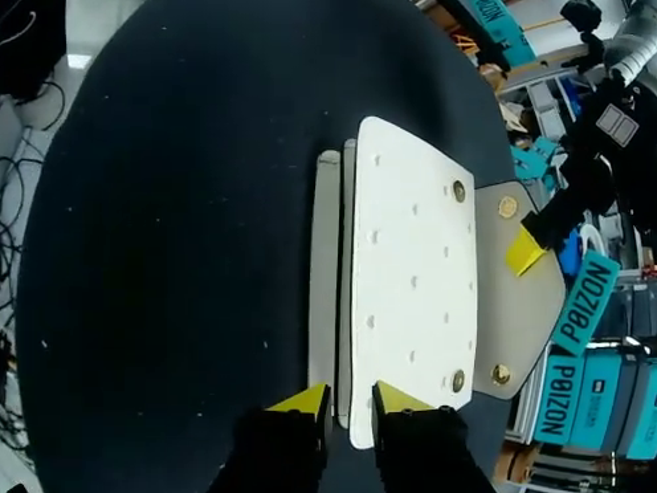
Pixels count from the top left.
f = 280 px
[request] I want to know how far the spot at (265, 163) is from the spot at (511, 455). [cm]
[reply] Approx. 116.1cm
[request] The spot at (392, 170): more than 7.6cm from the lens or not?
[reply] Yep
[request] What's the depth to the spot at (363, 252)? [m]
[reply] Approx. 0.154m
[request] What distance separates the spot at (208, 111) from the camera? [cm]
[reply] Approx. 16.1cm
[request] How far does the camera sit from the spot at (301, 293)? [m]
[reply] Approx. 0.185m
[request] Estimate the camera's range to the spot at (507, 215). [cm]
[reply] Approx. 20.1cm
